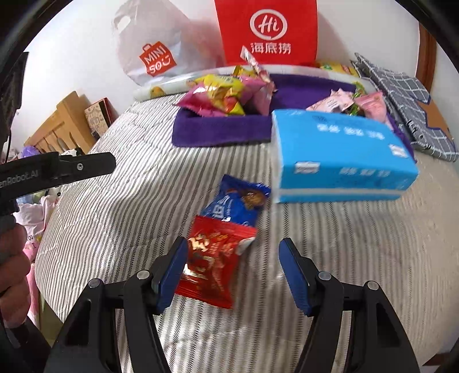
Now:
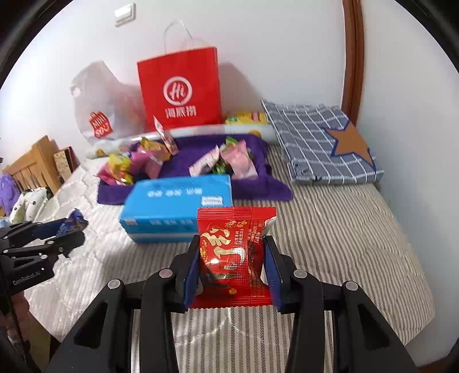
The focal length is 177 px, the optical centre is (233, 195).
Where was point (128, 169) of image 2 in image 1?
[240, 95]
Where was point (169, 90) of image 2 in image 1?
[257, 22]
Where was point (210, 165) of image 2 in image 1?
[341, 110]
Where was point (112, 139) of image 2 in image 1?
[173, 75]
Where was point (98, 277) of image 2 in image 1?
hidden
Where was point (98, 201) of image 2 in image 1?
[176, 144]
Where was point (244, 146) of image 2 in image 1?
[381, 97]
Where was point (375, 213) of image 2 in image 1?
out of view
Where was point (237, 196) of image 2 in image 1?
hidden
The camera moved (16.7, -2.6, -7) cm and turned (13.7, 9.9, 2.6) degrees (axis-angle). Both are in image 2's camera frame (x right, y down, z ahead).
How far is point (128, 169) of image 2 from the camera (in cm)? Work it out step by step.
Same point in image 1: (240, 95)
Lens distortion: too large to triangulate
Depth by eye ≈ 29.5 cm
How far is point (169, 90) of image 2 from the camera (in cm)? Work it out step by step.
Same point in image 1: (257, 22)
Lens distortion: too large to triangulate
Depth by eye ≈ 40.9 cm
